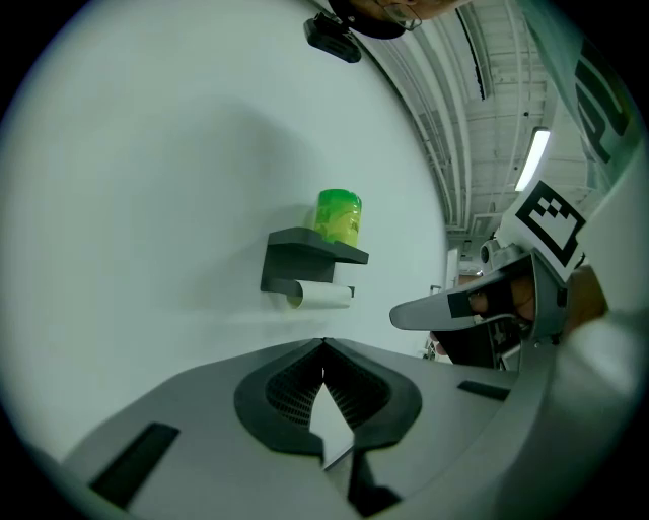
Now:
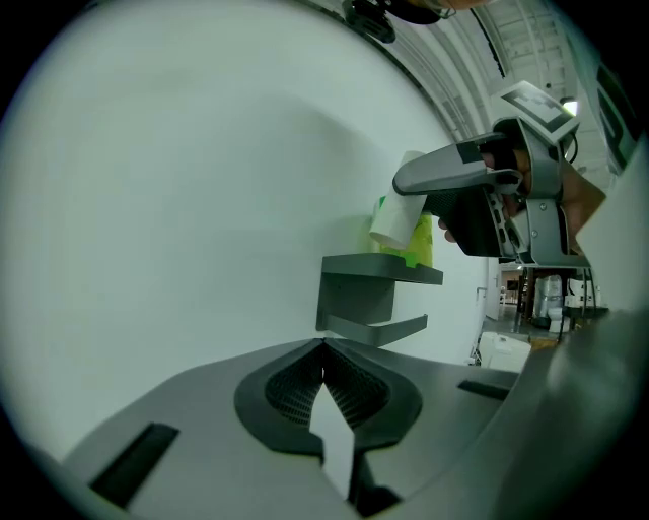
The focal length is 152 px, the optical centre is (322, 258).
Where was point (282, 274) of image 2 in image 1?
[240, 244]
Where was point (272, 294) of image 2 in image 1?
[231, 257]
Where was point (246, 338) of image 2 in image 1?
[207, 289]
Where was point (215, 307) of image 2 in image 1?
[187, 260]
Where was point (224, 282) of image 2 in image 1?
[197, 243]
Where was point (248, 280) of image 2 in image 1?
[215, 244]
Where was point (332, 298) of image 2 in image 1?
[278, 269]
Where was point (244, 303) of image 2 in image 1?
[209, 261]
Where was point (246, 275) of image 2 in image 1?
[214, 240]
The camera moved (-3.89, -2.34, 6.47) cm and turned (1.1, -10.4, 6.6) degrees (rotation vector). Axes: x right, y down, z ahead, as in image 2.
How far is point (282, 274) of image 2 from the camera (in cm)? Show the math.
Same point in image 1: (240, 244)
Lens distortion: small
With the camera's turn undone = (240, 244) rotated by (-1.1, 10.4, -6.6) degrees = (272, 255)
Disparity in y = 255 - 274 = -19 px
Pixels from centre = 255 - 258 = -3 px
Depth = (focal length × move down - pixels from centre × move ahead) / disparity = (152 × (-2.34) - (-3) × 6.47) / (-19) = (-355.68 - (-19.41)) / (-19) = -336.27 / (-19) = 17.7 cm
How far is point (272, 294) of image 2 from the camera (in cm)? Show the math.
Same point in image 1: (231, 257)
Lens distortion: too large to triangulate
Depth by eye ≈ 16.2 cm
